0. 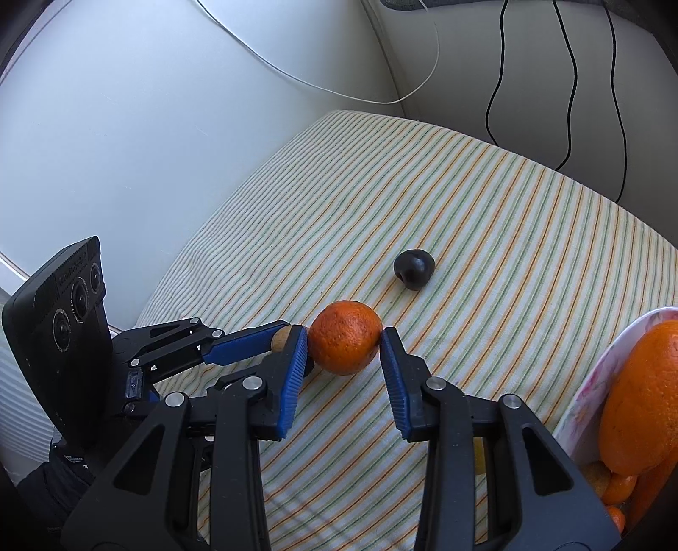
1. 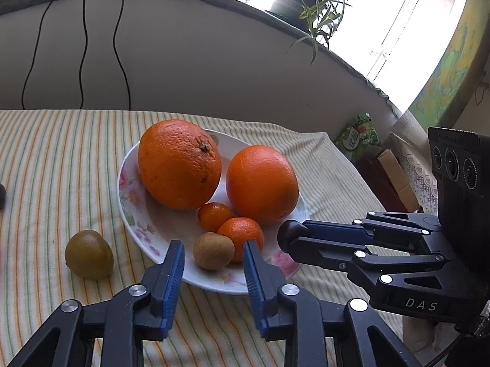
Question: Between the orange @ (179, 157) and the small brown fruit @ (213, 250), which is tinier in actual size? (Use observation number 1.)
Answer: small brown fruit

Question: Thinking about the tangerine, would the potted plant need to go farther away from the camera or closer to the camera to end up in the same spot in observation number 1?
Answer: closer

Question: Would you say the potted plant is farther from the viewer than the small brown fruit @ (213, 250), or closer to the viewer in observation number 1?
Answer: farther

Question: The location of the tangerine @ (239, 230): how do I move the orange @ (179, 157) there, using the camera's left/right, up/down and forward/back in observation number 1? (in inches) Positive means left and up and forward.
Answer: [-1.6, -2.0, 0.4]

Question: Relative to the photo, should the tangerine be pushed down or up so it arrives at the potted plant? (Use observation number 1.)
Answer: up

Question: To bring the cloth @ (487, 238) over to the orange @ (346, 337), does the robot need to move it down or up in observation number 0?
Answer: down

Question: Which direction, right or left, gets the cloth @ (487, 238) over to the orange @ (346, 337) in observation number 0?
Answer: left

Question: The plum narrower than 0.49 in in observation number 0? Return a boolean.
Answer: false

